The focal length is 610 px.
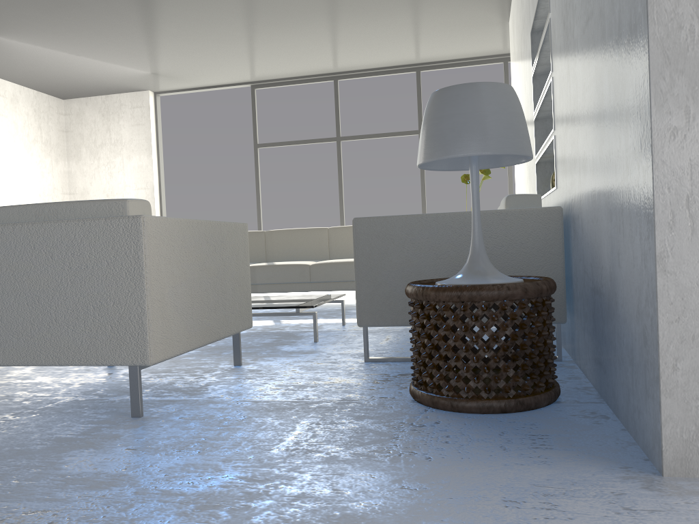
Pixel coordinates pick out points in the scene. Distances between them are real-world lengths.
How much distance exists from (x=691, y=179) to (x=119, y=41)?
5652 millimetres

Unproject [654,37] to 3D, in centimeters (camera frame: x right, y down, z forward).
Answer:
(58, -43, 115)

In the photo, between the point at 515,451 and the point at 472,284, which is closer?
the point at 515,451

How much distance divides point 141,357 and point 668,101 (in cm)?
147

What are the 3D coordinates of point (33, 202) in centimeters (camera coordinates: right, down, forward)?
(-369, -70, 707)

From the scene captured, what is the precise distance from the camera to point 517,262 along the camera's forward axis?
90.0 inches

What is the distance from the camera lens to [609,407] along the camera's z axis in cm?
166

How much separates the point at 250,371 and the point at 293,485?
3.97 ft

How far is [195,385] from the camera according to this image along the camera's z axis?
2.19 m

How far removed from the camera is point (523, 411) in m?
1.66

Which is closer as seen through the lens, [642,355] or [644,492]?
[644,492]

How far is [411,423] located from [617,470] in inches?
21.2

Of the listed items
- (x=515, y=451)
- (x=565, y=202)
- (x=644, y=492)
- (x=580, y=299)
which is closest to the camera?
(x=644, y=492)

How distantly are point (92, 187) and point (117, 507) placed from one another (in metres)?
7.16

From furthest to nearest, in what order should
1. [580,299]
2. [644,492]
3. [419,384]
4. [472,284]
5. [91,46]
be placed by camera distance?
[91,46] → [580,299] → [419,384] → [472,284] → [644,492]

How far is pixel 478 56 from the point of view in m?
6.62

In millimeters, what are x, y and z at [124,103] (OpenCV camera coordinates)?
(-2772, -1956, 7460)

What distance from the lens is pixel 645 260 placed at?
124 centimetres

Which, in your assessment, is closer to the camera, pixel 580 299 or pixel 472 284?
pixel 472 284

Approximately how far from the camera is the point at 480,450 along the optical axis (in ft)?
4.49

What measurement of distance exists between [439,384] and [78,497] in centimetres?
97

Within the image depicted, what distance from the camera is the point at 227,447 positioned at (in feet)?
4.83

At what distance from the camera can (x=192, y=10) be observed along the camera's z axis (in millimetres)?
5030
